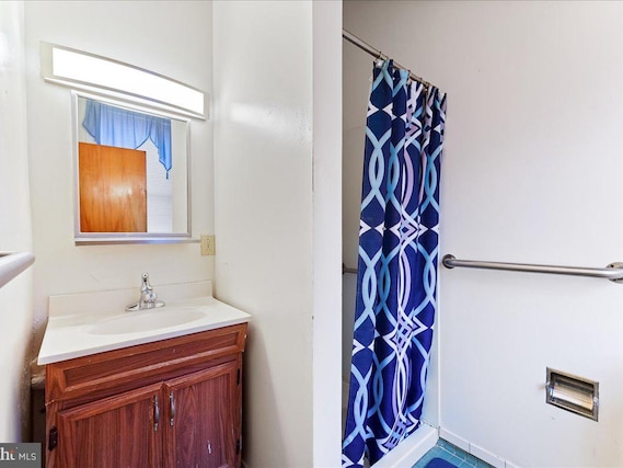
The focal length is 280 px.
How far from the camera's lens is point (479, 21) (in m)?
1.36

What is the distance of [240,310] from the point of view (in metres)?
1.27

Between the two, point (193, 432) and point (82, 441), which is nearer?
point (82, 441)

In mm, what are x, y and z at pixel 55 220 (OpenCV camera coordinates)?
(-1021, -52, 1147)

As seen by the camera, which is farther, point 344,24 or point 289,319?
point 344,24

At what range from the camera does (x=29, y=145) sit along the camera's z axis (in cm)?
109

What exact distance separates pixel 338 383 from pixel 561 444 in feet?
3.35

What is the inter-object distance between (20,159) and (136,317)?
68cm

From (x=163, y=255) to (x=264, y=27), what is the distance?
1.09 meters

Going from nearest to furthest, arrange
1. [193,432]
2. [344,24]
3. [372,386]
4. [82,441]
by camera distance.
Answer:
[82,441] < [193,432] < [372,386] < [344,24]

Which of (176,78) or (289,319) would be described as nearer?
(289,319)

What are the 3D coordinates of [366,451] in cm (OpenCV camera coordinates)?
(26, 102, 133)

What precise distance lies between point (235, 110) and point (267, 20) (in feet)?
1.23

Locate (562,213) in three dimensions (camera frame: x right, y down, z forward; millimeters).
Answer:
(1026, -84, 1145)

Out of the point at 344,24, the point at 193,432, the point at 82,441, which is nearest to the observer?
the point at 82,441

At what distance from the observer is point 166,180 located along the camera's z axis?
1.36 metres

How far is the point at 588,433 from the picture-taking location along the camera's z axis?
3.59ft

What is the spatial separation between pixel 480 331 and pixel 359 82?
1.61 metres

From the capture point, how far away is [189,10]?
4.74ft

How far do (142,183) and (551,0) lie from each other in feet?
6.24

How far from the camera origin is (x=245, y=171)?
1236mm

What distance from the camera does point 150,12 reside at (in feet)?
4.42

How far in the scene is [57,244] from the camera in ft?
3.79
